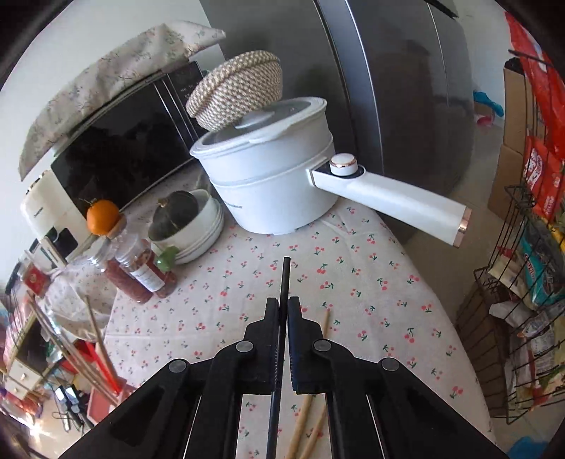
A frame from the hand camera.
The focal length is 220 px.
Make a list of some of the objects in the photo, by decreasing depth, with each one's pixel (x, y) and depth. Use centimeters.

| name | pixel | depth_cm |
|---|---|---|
| black microwave oven | [147, 133] | 38.4 |
| white bowl | [207, 244] | 38.1 |
| dark green pumpkin | [173, 212] | 35.9 |
| white bowl | [194, 232] | 35.3 |
| orange fruit | [102, 215] | 32.9 |
| glass jar | [135, 254] | 28.8 |
| white electric pot | [278, 170] | 27.1 |
| glass jar | [101, 253] | 26.6 |
| woven rope basket | [247, 82] | 23.0 |

